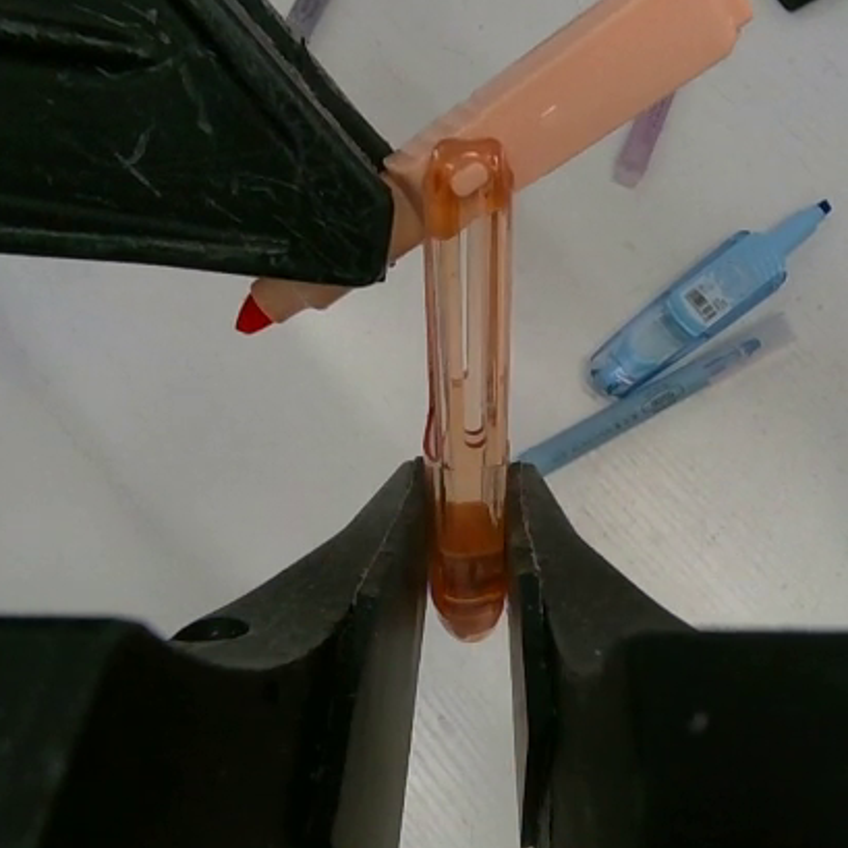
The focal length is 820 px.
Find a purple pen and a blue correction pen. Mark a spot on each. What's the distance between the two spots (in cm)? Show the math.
Purple pen: at (635, 154), depth ≈ 32.7 cm
Blue correction pen: at (741, 272), depth ≈ 30.7 cm
Gap across the image ≈ 6.3 cm
Depth gap = 32.7 - 30.7 = 2.0 cm
Total distance = √(gap across the image² + depth gap²) = √(6.3² + 2.0²) = 6.6 cm
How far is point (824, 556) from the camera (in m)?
0.30
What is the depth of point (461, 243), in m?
0.10
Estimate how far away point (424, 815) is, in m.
0.28
